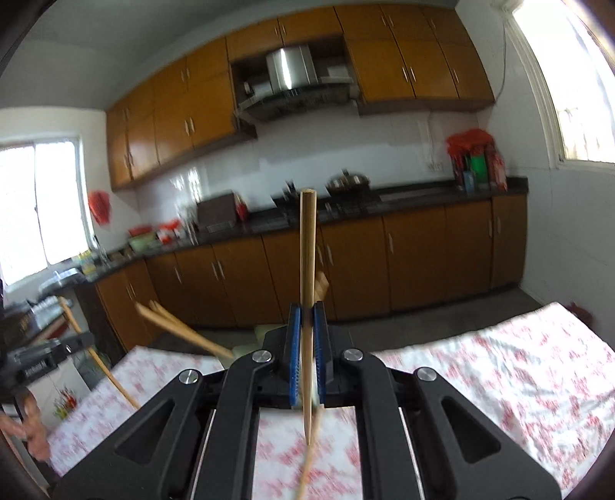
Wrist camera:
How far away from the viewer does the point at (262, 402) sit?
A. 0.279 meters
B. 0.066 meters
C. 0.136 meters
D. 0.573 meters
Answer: B.
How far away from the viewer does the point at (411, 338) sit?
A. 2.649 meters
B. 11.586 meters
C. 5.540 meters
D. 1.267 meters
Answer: D.
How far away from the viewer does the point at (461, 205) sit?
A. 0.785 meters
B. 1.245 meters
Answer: B.
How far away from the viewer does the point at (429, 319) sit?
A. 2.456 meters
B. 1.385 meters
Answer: B.
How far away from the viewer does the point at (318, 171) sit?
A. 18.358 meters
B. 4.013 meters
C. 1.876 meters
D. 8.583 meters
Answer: C.
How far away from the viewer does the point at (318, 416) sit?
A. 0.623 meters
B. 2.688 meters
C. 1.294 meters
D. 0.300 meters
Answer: D.
